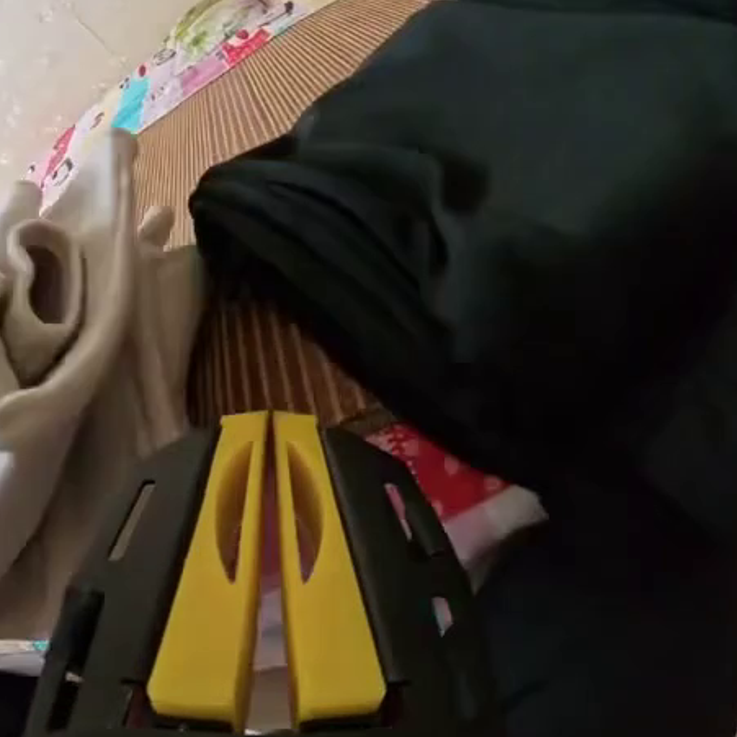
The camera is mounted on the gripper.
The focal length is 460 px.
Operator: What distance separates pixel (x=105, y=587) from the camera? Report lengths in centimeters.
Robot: about 6 cm
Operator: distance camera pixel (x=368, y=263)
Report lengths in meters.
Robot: about 0.20 m
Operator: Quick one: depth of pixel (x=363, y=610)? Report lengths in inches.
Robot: about 3 in
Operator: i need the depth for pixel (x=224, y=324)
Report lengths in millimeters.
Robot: about 303 mm
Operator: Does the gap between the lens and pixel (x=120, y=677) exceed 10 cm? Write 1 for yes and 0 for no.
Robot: 0
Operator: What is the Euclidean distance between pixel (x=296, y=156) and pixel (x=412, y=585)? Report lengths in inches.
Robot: about 10 in
